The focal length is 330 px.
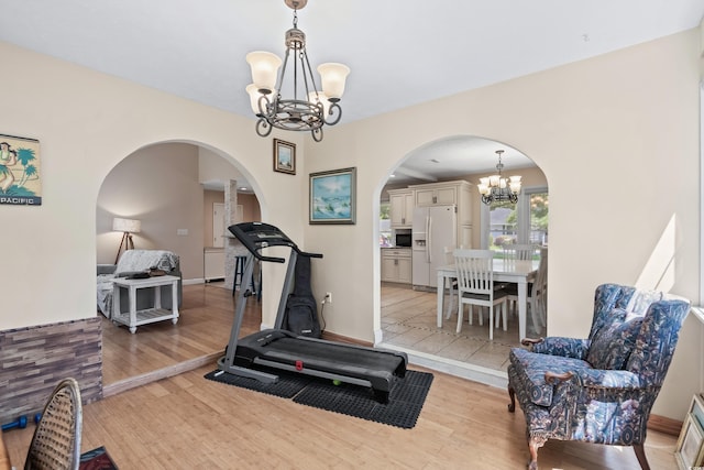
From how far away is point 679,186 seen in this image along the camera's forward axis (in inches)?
83.2

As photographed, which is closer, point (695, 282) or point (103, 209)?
point (695, 282)

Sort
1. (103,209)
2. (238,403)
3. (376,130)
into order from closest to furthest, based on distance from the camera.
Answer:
1. (238,403)
2. (376,130)
3. (103,209)

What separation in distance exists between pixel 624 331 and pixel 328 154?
10.4 feet

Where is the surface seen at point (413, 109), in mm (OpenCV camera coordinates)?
(614, -1261, 3291)

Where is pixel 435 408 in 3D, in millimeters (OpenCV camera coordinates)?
(612, 1280, 2410)

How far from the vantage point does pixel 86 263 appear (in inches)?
99.3

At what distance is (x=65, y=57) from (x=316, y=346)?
299 cm

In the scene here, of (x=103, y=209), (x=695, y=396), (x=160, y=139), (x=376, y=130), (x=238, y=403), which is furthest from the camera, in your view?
(x=103, y=209)

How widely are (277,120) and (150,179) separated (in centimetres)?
621

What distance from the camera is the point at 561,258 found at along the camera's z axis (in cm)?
253

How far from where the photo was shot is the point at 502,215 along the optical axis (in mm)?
6801

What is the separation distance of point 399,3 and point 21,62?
2.57m

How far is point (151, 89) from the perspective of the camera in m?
2.84

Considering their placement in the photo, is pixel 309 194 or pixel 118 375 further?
pixel 309 194

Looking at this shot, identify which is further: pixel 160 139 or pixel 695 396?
pixel 160 139

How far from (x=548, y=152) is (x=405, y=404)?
2232mm

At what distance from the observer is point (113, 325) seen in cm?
434

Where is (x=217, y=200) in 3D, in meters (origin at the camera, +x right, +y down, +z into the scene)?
(-3.56, -0.90, 8.65)

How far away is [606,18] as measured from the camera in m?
1.95

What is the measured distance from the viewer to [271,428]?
85.3 inches

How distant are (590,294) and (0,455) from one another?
314 cm

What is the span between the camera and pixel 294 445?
2.00m
